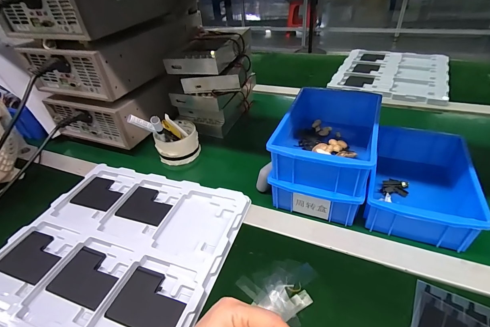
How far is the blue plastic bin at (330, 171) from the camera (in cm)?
42.5
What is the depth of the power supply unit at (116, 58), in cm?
58.9
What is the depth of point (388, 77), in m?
0.77
